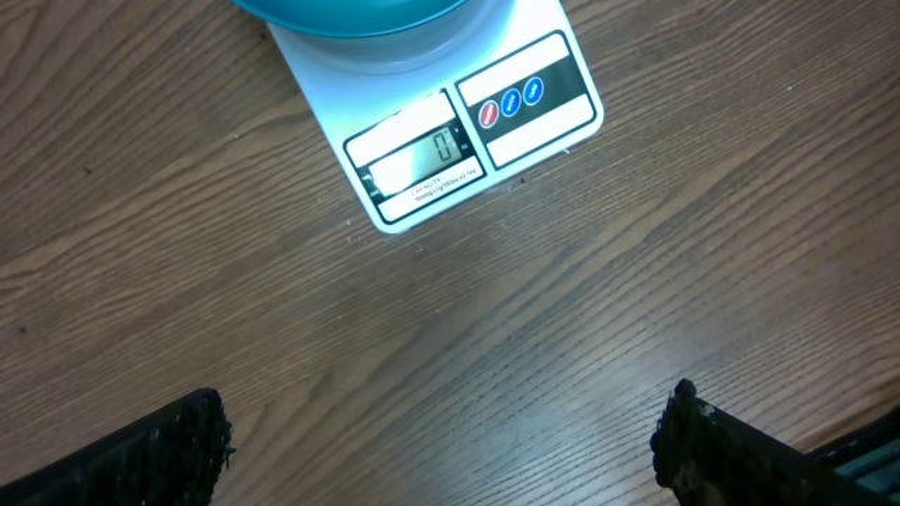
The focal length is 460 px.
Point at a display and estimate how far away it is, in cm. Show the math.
Pixel: (404, 167)
Edge pixels: (376, 182), (455, 141)
Apparent span = √((455 − 376)² + (182 − 141)²) = 89 px
True span ≈ 5.2 cm
Depth = focal length × true span / apparent span = 460 × 5.2 / 89 = 26.9 cm
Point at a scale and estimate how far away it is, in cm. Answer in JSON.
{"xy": [452, 99], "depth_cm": 26.2}
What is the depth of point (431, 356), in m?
0.301
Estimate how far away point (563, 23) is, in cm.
25.6
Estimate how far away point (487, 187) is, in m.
0.275
